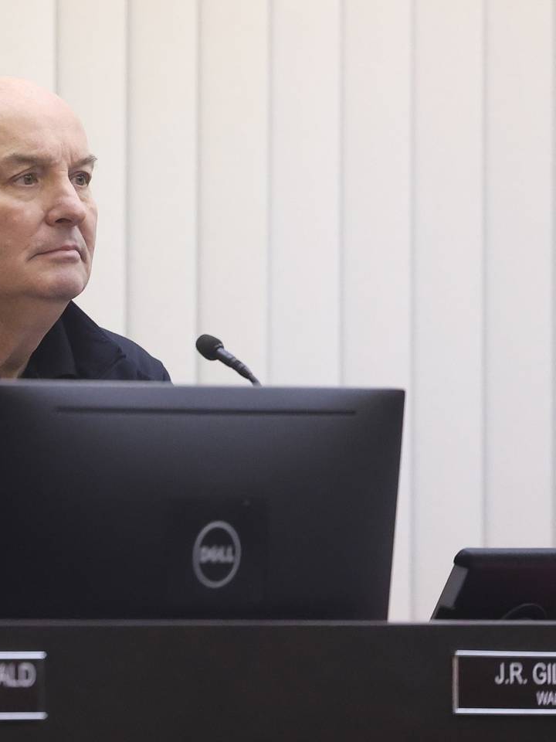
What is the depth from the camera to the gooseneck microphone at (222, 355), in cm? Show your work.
Opposite edges: (195, 347), (261, 384)
Actual size across the view ≈ 7.9 cm
Apparent size = sqrt((261 - 195)^2 + (384 - 347)^2) = 76 px
Focal length ≈ 6400 px
Distance from the camera = focal length * actual size / apparent size = 6400 * 7.9 / 76 = 665.3 cm
